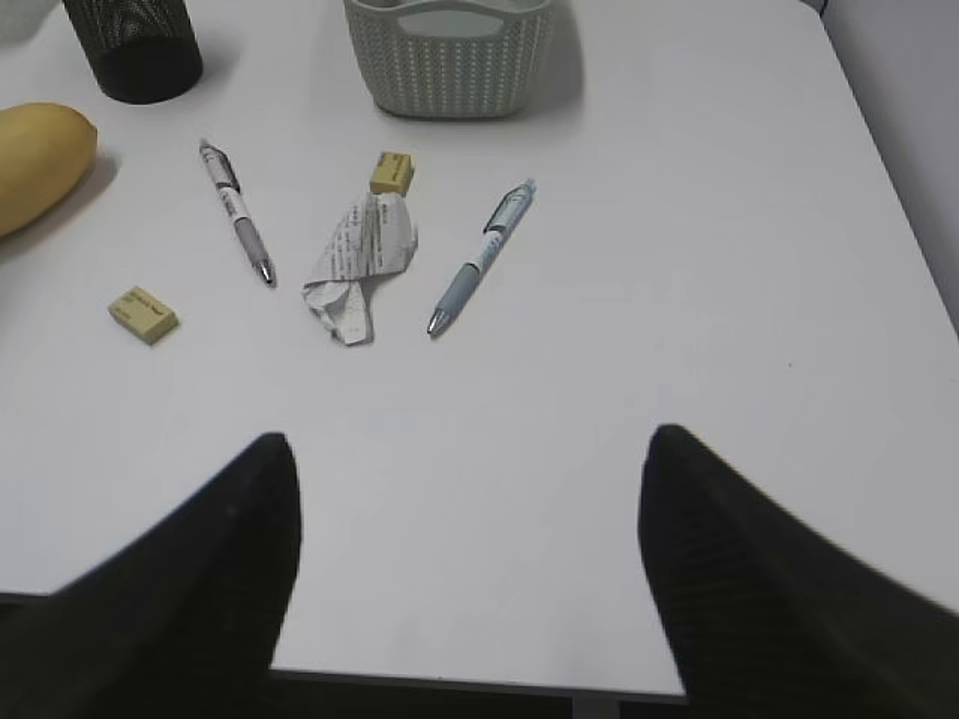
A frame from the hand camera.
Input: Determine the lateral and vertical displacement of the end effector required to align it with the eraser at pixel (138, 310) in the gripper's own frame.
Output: left by 7.1 inches, then down by 3.4 inches
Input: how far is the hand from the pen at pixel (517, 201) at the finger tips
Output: 14.7 inches
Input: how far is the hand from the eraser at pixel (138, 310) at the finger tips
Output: 13.7 inches
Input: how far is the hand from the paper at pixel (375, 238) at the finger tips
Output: 12.8 inches
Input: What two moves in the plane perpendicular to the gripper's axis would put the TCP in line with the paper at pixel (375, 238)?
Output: left by 2.1 inches, then down by 2.2 inches
